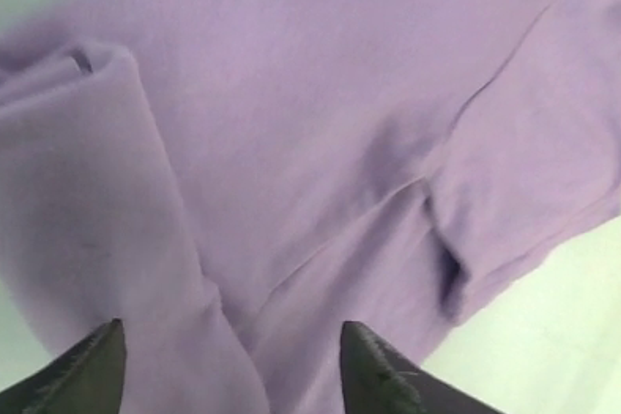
From the camera, how far is the roll located at <66, 180>? A rough figure will do. Reply in plain English. Answer: The camera sees the roll located at <66, 180> at a depth of 16 cm.
Is the arm lined up on the roll located at <66, 180>, give or take 2 cm? Write 1 for yes and 0 for no. Answer: 0
